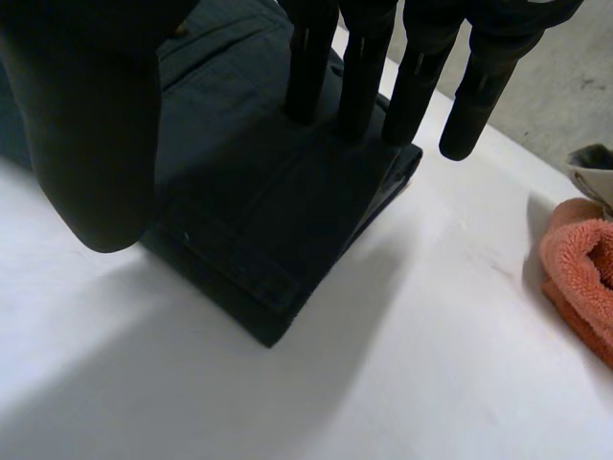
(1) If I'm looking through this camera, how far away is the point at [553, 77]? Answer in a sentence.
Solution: Looking through the camera, the point at [553, 77] is about 19.8 inches away.
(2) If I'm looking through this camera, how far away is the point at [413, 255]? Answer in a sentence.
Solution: Looking through the camera, the point at [413, 255] is about 8.5 inches away.
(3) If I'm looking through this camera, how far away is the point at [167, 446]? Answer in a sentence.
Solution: Looking through the camera, the point at [167, 446] is about 4.0 inches away.
